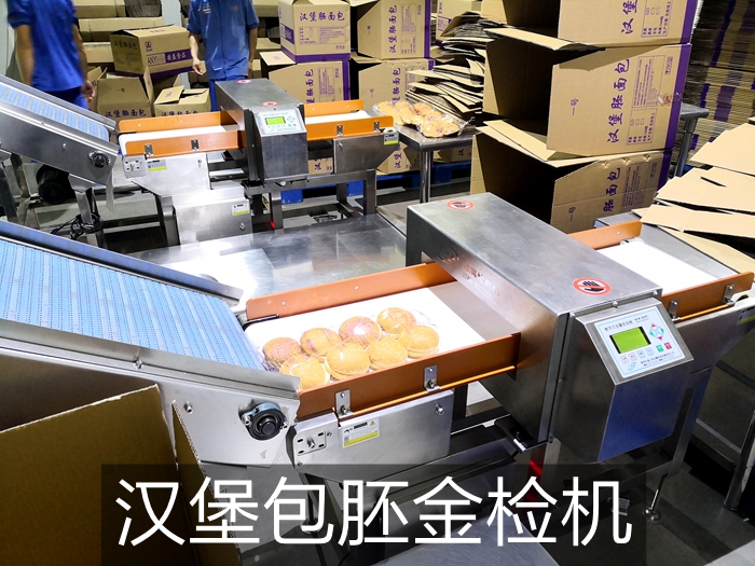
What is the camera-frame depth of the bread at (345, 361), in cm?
134.1
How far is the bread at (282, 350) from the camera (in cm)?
136.3
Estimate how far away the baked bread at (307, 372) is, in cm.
130.0
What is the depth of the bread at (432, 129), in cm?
313.9
